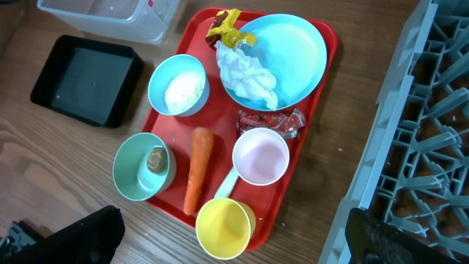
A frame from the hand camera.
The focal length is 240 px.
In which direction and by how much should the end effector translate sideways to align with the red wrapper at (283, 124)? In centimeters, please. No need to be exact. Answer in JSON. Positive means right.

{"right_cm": 8}

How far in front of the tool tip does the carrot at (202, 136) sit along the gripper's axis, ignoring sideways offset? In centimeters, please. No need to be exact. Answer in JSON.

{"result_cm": 29}

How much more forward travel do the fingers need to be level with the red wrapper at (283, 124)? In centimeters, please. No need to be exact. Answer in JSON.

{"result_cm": 27}

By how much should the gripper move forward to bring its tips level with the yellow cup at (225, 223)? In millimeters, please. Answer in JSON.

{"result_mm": 209}

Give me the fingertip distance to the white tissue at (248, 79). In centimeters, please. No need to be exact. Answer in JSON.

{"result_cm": 34}

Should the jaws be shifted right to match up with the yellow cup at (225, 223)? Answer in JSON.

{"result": false}

